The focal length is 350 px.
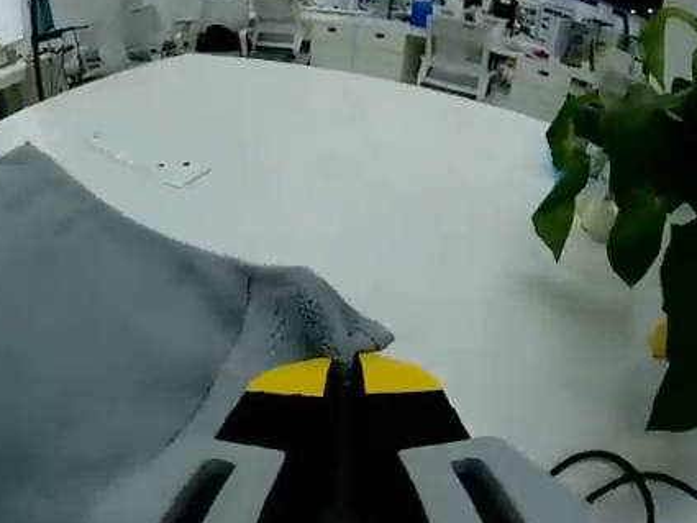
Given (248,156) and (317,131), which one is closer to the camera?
(248,156)

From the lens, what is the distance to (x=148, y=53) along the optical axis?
2366mm

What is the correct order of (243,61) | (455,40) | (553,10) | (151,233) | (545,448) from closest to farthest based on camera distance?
1. (545,448)
2. (151,233)
3. (243,61)
4. (455,40)
5. (553,10)

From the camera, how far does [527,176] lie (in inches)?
17.44

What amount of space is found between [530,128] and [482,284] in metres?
0.503

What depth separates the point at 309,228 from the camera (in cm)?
31.8

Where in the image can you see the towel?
(38, 328)

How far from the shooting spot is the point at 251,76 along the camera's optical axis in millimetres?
716

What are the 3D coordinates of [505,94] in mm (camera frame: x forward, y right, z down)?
(2044, 1122, -1119)

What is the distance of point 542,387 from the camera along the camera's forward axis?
0.689 ft

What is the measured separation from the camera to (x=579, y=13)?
4.003 m

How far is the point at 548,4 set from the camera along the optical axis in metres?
4.229

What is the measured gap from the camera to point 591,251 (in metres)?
0.325

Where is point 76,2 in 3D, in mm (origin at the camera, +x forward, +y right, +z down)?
(2372, -3435, -3041)

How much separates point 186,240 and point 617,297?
422 millimetres

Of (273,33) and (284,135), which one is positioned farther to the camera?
(273,33)

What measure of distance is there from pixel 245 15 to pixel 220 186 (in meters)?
2.675

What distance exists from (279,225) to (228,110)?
1.115 ft

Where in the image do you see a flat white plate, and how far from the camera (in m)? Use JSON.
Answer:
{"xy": [156, 161], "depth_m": 0.386}
